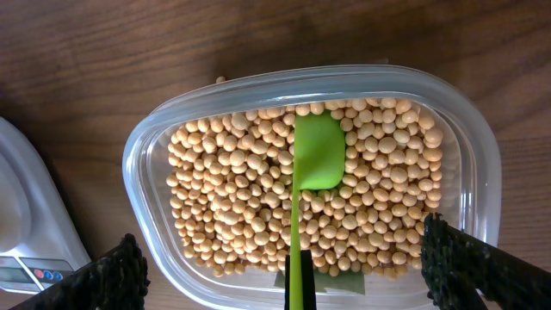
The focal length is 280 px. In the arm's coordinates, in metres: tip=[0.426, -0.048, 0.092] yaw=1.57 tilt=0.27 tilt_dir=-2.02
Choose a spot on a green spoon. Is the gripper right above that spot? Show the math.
Green spoon: pixel (318, 170)
Spot straight below the gripper: (297, 192)
Error right in the picture ≈ 0.010 m
Error up in the picture ≈ 0.014 m
Picture right, in the arm's axes = (cos(yaw), sin(yaw)) = (cos(1.57), sin(1.57)) = (0.001, 1.000)
Picture up, in the arm's axes = (-sin(yaw), cos(yaw)) = (-1.000, 0.001)
Move = error right × picture right + error up × picture up = 0.010 × (0.001, 1.000) + 0.014 × (-1.000, 0.001) = (-0.014, 0.010) m
Target = tip + move = (0.426, -0.048) + (-0.014, 0.010) = (0.412, -0.038) m
Distance to move = √((-0.014)² + 0.010²) = 0.017 m
Lined up (within 0.02 m)? 0.017 < 0.02, so yes
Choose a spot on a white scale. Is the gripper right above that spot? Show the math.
White scale: pixel (43, 252)
Spot straight below the gripper: (297, 192)
Error right in the picture ≈ -0.254 m
Error up in the picture ≈ -0.112 m
Picture right, in the arm's axes = (cos(yaw), sin(yaw)) = (cos(1.57), sin(1.57)) = (0.001, 1.000)
Picture up, in the arm's axes = (-sin(yaw), cos(yaw)) = (-1.000, 0.001)
Move = error right × picture right + error up × picture up = -0.254 × (0.001, 1.000) + (-0.112) × (-1.000, 0.001) = (0.112, -0.254) m
Target = tip + move = (0.426, -0.048) + (0.112, -0.254) = (0.538, -0.302) m
Distance to move = √(0.112² + (-0.254)²) = 0.278 m
Lined up (within 0.02 m)? 0.278 ≥ 0.02, so no
